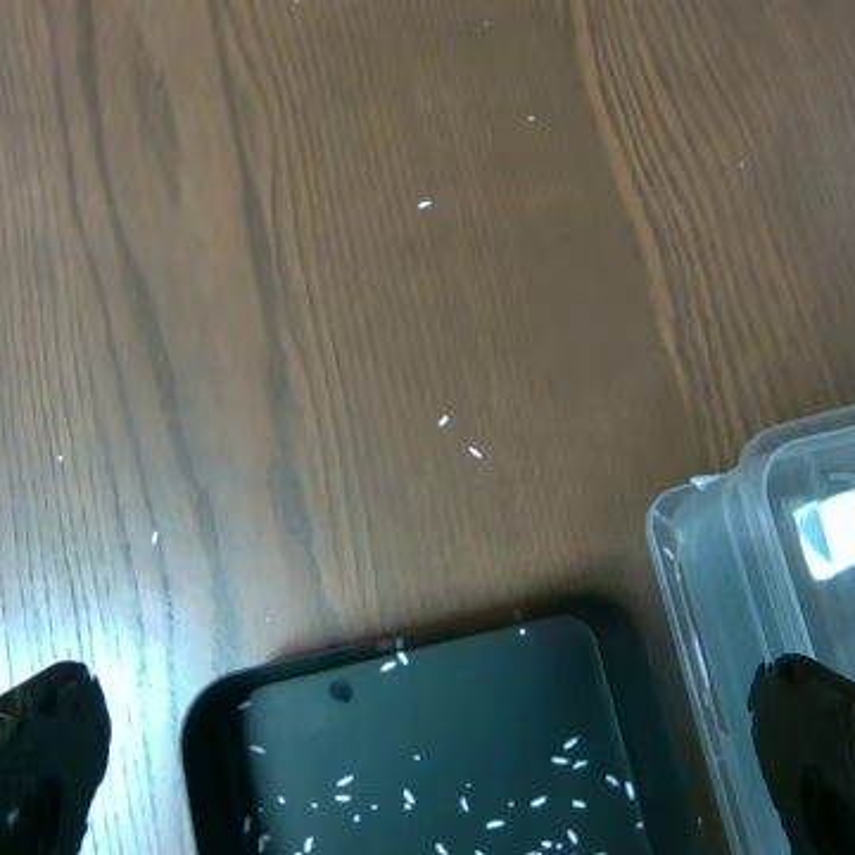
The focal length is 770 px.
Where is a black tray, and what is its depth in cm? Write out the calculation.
Position in the image: (431, 716)
Opposite edges: (184, 727), (663, 727)
Apparent size = 663 - 184 = 479 px
Physical size ≈ 20.5 cm
Distance from the camera = focal length × physical size / apparent size = 770 × 20.5 / 479 = 33.0 cm
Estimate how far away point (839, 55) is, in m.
0.425
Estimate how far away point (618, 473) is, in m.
0.362
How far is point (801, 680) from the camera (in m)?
0.086
